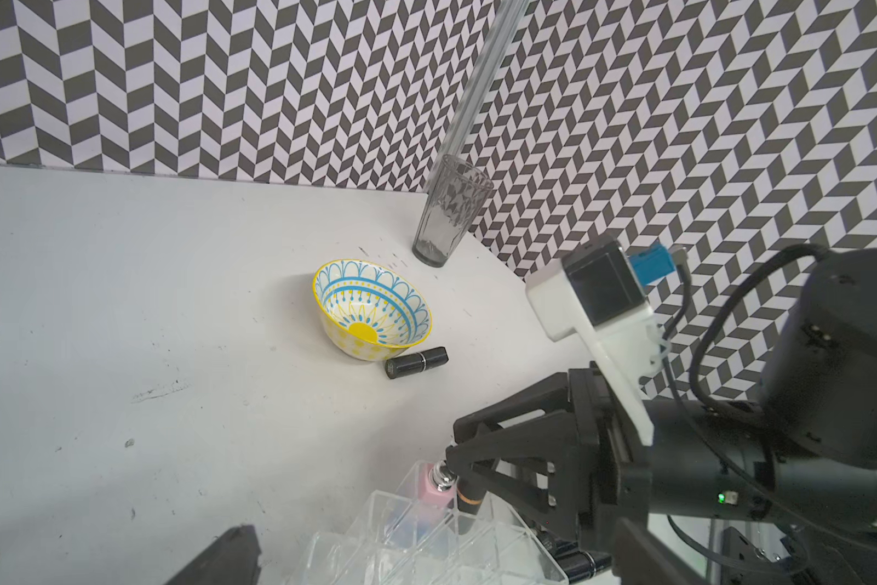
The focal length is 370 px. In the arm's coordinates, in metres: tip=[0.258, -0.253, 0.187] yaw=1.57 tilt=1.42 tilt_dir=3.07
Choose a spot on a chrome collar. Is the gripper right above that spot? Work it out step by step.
Chrome collar: at (442, 481)
Going straight down, the gripper lands: below the image
Gap right in the image ≈ 0.061 m
Gap up in the image ≈ 0.085 m
Image right, in the arm's axes = (cos(yaw), sin(yaw)) = (cos(1.57), sin(1.57)) = (0.001, 1.000)
Image up, in the arm's axes = (-sin(yaw), cos(yaw)) = (-1.000, 0.001)
Move = gap right × image right + gap up × image up = 0.061 × (0.001, 1.000) + 0.085 × (-1.000, 0.001) = (-0.085, 0.061) m
New position = tip + move = (0.258, -0.253) + (-0.085, 0.061) = (0.173, -0.192) m
Distance to move = √((-0.085)² + 0.061²) = 0.105 m
Lined up (within 0.02 m)? 0.105 ≥ 0.02, so no
